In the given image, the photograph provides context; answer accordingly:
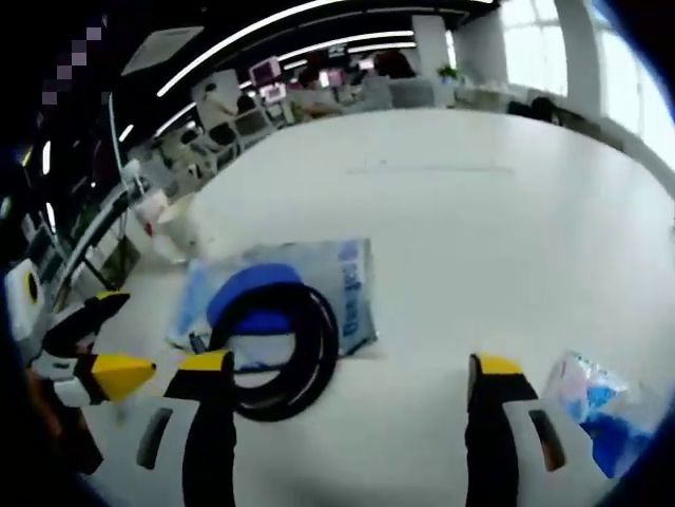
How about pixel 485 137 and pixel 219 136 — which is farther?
pixel 219 136

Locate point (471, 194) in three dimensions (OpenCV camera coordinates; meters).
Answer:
(0.160, -0.081, 0.249)

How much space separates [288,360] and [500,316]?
0.161m

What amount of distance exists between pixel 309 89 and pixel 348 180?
321.1 centimetres

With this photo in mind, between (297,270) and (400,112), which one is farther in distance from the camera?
(400,112)

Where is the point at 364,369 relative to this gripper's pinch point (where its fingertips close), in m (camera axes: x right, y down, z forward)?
(0.000, 0.020, 0.010)

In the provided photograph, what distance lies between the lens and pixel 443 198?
254mm

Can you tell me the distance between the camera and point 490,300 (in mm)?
149

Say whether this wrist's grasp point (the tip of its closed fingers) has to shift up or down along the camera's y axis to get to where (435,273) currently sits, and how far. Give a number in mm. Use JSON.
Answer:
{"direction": "up", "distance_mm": 42}

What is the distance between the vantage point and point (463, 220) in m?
0.219

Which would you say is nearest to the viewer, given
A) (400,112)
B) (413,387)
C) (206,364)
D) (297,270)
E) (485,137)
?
(206,364)

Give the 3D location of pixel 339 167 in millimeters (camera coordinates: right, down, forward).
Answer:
(-16, -161, 377)

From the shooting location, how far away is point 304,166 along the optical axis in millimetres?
422

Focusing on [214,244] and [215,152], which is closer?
[214,244]

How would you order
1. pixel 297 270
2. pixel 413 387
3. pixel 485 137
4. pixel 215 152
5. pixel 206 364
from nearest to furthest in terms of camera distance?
1. pixel 206 364
2. pixel 413 387
3. pixel 297 270
4. pixel 485 137
5. pixel 215 152

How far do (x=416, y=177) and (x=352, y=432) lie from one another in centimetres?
31.0

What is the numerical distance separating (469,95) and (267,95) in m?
3.106

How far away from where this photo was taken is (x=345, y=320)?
0.152 meters

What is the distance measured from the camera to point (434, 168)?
31.3 cm

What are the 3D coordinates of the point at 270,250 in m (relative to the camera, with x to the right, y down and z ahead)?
(-0.081, -0.007, 0.224)

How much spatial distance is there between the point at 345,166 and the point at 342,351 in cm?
32.3

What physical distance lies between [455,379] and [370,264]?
106 mm

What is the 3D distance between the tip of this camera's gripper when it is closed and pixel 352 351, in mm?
14

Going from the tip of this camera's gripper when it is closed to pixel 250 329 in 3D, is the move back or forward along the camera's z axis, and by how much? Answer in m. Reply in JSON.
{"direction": "forward", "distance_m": 0.038}

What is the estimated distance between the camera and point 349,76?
7.956 ft

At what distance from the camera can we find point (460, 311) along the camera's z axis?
151 mm

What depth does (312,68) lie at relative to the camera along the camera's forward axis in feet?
7.400
